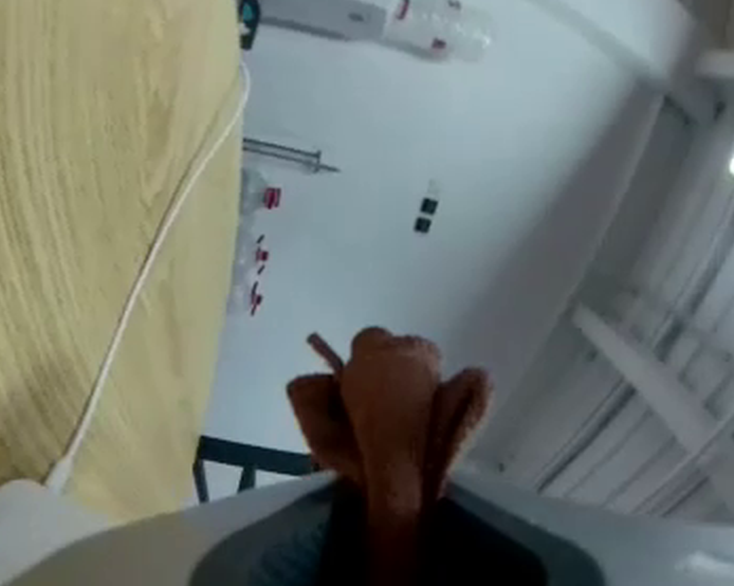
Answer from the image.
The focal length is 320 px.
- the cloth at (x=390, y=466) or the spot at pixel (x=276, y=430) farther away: the spot at pixel (x=276, y=430)
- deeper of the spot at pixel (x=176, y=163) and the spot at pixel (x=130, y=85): the spot at pixel (x=176, y=163)
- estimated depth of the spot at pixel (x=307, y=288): 193 cm
